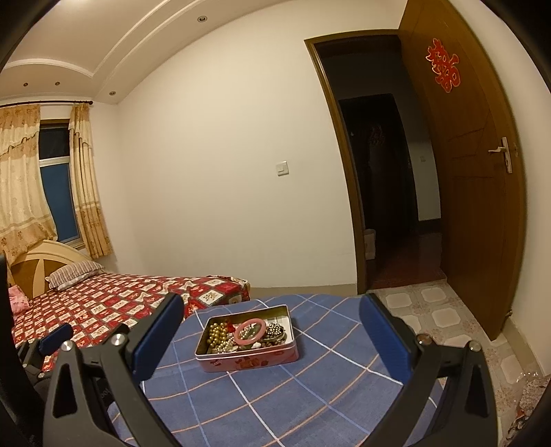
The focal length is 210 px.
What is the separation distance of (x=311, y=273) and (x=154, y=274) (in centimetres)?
191.1

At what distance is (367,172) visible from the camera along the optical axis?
8.891ft

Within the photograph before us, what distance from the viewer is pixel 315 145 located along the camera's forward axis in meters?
1.384

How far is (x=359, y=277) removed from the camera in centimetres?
152.0

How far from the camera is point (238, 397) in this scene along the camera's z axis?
278 mm

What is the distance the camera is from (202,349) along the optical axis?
0.391m

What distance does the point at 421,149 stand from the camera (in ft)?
7.605

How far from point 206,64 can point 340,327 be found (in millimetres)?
2256

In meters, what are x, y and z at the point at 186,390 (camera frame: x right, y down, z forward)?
(-0.158, 0.298, 0.298)

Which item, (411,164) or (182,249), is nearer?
(182,249)

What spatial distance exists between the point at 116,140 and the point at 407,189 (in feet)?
13.542

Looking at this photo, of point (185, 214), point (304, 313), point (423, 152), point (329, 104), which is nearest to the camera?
point (304, 313)

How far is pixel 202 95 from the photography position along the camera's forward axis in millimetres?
1566

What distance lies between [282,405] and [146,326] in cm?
29.3

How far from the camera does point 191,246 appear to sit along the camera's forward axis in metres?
1.987

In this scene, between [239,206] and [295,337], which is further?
[239,206]

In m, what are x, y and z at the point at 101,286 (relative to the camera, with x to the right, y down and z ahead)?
(-1.145, 0.352, 1.070)
